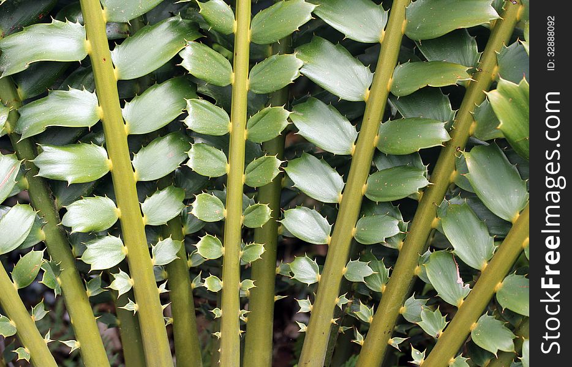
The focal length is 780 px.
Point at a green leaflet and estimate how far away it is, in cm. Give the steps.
Location: (147, 40)
Endpoints: (115, 68), (191, 24)
Span in pixels = √((191 - 115)² + (68 - 24)²) = 88 px
Actual span ≈ 8.0 cm
Depth = focal length × actual span / span in pixels = 780 × 8.0 / 88 = 70.9 cm
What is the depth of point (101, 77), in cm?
69.6
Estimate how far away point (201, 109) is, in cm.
70.6
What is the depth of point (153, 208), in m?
0.727
